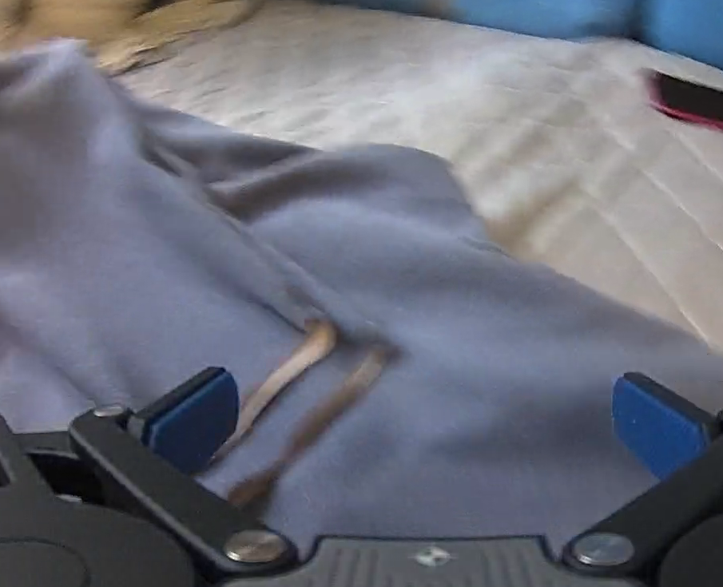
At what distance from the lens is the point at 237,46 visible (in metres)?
0.544

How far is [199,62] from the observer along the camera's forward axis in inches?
20.41

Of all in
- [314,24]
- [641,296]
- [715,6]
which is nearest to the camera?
[641,296]

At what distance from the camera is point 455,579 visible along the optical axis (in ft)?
0.185

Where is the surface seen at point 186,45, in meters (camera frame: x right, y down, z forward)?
(-0.190, -0.255, 0.566)

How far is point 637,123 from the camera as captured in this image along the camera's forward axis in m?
0.357

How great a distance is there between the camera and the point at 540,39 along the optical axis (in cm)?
46.1

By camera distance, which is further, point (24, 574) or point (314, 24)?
point (314, 24)

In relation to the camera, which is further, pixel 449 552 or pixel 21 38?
pixel 21 38

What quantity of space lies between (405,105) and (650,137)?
0.543ft

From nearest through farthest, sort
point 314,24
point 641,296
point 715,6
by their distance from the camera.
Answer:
point 641,296 < point 715,6 < point 314,24

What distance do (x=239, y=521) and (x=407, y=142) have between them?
0.987 ft

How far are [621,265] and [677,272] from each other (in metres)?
0.027

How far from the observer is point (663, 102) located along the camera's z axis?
0.366 meters

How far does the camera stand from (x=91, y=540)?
0.058 meters

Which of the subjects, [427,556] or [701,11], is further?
[701,11]

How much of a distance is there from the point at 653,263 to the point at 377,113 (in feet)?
0.683

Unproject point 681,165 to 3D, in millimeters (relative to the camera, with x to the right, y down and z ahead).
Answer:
(195, -76, 318)

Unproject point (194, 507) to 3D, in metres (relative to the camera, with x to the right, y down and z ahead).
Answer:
(-0.021, 0.026, 0.068)

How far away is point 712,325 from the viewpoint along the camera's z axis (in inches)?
8.43

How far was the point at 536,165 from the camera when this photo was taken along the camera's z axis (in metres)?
0.319

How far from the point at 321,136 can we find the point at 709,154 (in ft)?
0.821

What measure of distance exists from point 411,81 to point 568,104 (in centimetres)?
11.9
